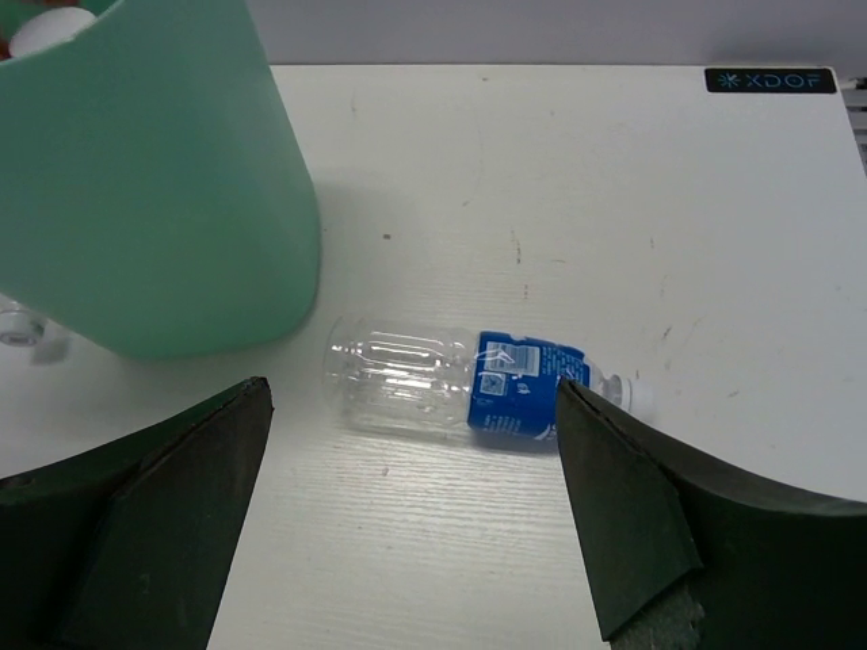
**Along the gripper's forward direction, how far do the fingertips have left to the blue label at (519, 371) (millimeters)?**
about 104 mm

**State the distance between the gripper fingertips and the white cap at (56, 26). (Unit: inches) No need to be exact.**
about 9 in

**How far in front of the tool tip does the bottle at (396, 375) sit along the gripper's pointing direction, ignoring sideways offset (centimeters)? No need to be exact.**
about 14 cm

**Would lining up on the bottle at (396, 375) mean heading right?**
nope

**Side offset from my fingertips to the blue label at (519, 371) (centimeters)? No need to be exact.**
right: 6 cm

